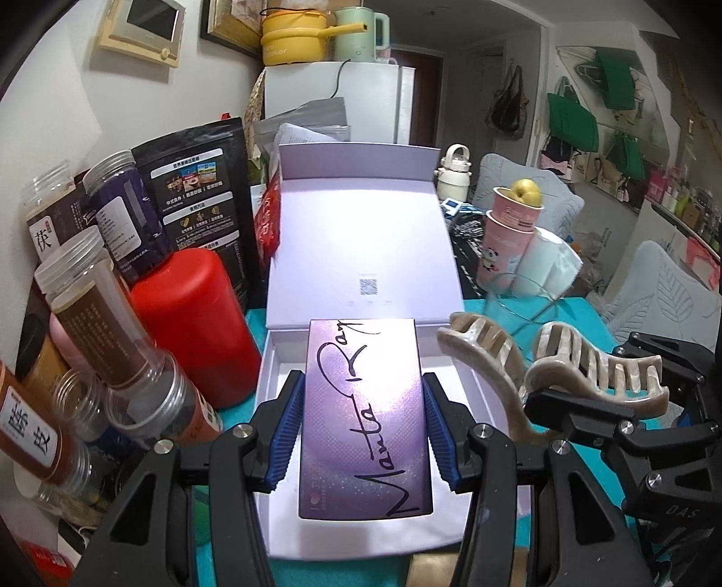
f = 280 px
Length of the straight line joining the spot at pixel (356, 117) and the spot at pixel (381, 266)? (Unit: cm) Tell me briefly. Somewhere around 75.1 cm.
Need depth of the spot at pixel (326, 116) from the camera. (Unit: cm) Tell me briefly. 44.4 cm, roughly.
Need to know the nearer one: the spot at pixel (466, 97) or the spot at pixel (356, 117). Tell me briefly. It looks like the spot at pixel (356, 117) is nearer.
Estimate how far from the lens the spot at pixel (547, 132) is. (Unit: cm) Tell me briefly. It's 125.6 cm away.
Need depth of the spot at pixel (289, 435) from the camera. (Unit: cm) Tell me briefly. That's 8.7 cm.
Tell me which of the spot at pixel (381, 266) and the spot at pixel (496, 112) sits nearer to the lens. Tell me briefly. The spot at pixel (381, 266) is the nearer one.
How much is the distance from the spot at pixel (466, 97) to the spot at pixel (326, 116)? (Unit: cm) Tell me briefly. 288.5 cm or so.
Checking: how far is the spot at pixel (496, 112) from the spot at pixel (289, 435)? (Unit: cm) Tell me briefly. Somewhere around 242.1 cm.
